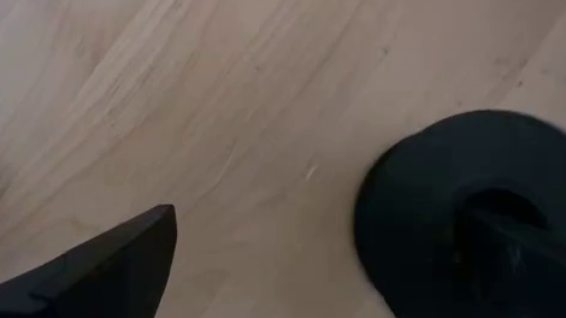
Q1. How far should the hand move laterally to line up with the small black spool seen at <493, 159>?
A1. 5.7 cm to the right

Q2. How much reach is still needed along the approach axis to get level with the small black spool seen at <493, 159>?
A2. Around 1.8 cm

